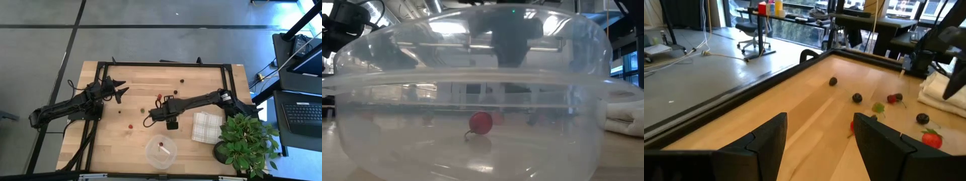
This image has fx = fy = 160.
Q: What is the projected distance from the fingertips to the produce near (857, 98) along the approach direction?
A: 0.287 m
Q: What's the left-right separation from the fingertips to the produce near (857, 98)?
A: 0.117 m right
